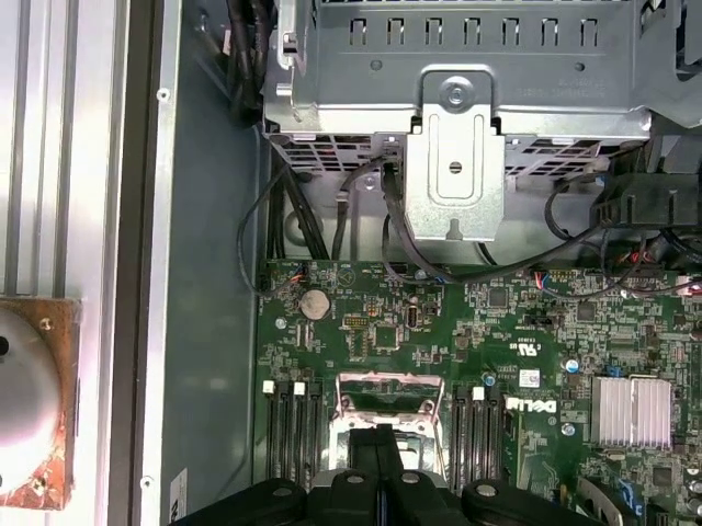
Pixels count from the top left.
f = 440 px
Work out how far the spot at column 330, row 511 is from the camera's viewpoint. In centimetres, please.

About 9.0 centimetres.

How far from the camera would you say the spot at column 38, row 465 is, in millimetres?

318 millimetres.

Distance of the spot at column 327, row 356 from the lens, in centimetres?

I'd say 29.8 centimetres.

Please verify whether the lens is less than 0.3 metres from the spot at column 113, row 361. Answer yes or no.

Yes.

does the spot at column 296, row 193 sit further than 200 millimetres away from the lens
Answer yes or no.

Yes.

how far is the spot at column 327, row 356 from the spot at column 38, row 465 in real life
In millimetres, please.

Around 231 millimetres, point to point.

